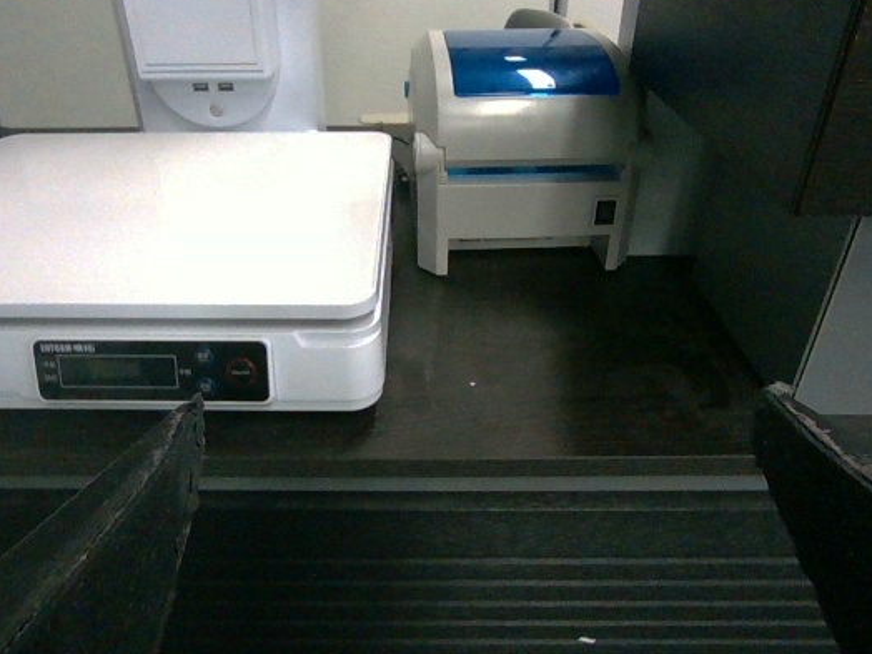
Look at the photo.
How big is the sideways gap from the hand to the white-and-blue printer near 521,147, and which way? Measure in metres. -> Right 0.069 metres.
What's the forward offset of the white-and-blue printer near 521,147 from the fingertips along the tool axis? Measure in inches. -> 15.8 inches.
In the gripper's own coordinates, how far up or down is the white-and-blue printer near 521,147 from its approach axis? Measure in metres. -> Down 0.101 metres.
